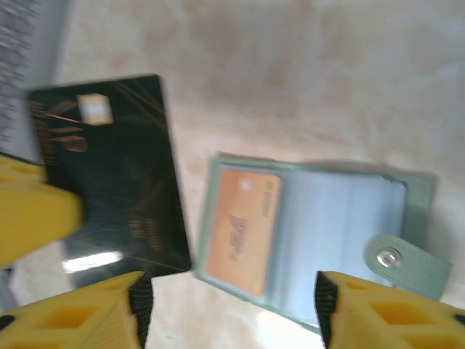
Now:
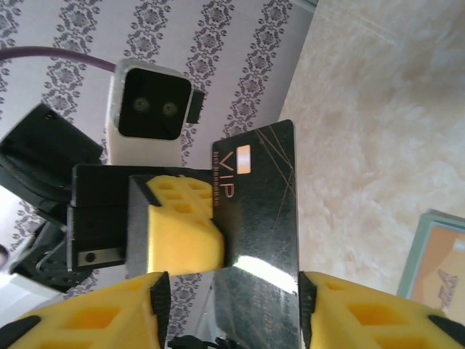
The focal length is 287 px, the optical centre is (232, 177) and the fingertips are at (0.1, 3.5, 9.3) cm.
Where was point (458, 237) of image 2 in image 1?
[244, 176]
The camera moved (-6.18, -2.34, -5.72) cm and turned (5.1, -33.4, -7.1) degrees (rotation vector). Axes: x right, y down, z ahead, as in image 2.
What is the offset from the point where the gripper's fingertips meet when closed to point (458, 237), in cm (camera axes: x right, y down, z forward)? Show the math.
Match in image 1: (244, 176)
Lens distortion: small, but the shift is too small to rely on once the turn is undone
Depth ≈ 23.5 cm
Right of the camera ≈ 18.8 cm
Down from the camera ≈ 5.0 cm
Offset = (right, down, depth) - fingertips = (18.8, 5.0, 23.5) - (0.1, 3.5, 9.3) = (18.7, 1.5, 14.2) cm
Between the fingers? no
